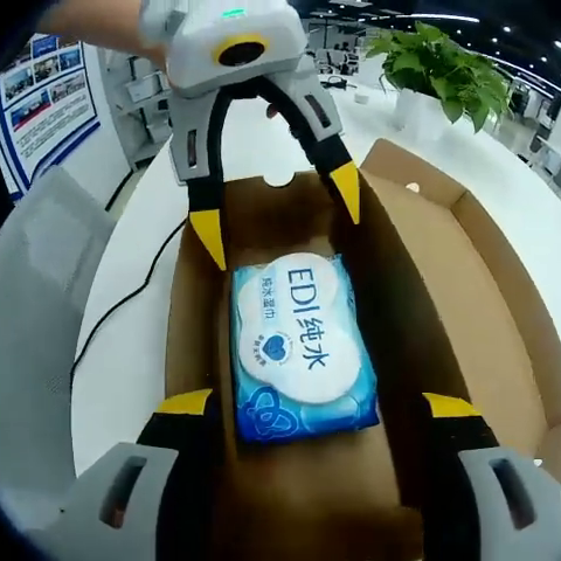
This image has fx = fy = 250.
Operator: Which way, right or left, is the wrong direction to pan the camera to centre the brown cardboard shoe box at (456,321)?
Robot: Left
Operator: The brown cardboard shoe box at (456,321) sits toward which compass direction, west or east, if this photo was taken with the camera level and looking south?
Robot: West
